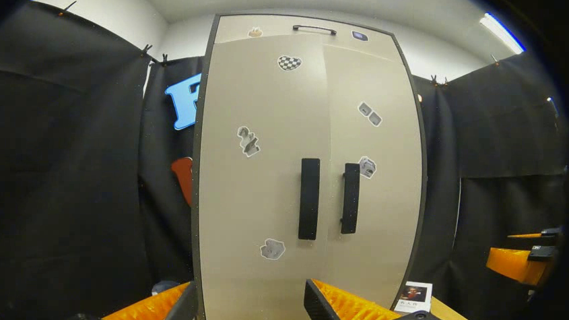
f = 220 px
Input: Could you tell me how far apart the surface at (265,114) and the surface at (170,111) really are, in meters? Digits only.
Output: 0.805
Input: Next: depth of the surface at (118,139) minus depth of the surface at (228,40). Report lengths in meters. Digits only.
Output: 0.284
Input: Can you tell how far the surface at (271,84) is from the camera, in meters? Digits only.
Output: 0.371
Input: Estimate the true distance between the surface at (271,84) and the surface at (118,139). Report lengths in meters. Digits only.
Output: 0.751
